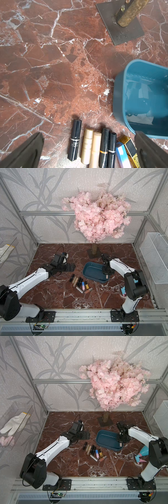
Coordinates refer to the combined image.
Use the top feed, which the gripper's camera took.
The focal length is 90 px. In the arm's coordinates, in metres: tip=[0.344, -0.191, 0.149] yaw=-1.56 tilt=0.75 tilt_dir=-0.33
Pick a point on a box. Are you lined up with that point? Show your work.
Box: at (150, 101)
Where the gripper would land if it went straight down: (70, 119)
Offset right in the image ≈ 0.249 m
Offset up in the image ≈ 0.042 m
Image right, in the arm's axes = (cos(yaw), sin(yaw)) = (cos(-1.56), sin(-1.56)) = (0.011, -1.000)
Image up, in the arm's axes = (-sin(yaw), cos(yaw)) = (1.000, 0.011)
Move = offset right × image right + offset up × image up = 0.249 × (0.011, -1.000) + 0.042 × (1.000, 0.011) = (0.045, -0.249) m
New position = tip + move = (0.344, -0.191) + (0.045, -0.249) = (0.389, -0.440) m
Distance to move = √(0.045² + (-0.249)²) = 0.253 m
Lined up (within 0.02 m)? 0.253 ≥ 0.02, so no
